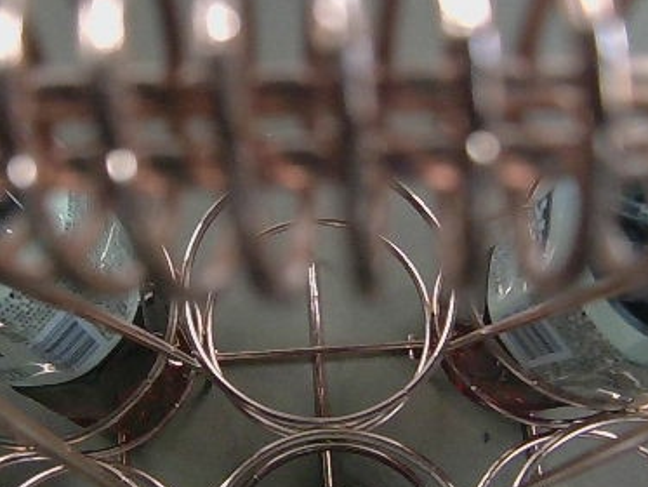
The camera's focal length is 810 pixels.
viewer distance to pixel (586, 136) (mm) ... 97
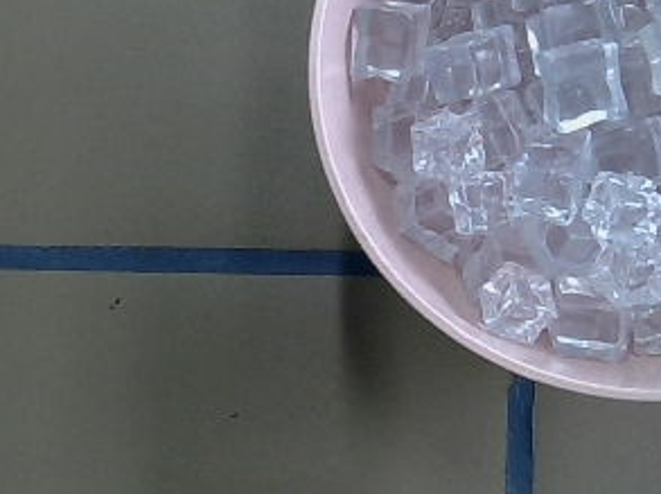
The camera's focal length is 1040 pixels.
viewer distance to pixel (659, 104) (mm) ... 338
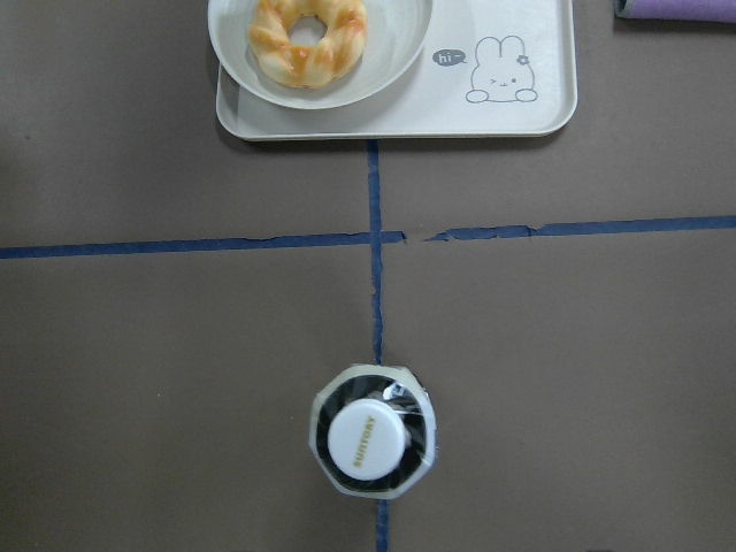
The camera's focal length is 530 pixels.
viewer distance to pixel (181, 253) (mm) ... 458
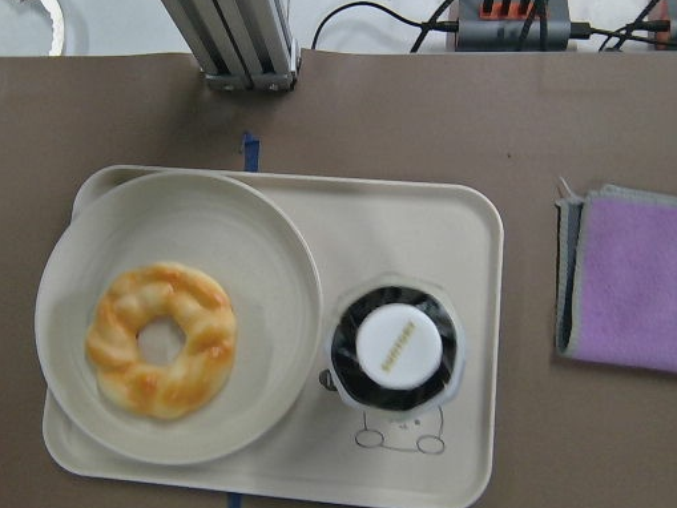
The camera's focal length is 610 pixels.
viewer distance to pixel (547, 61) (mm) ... 452
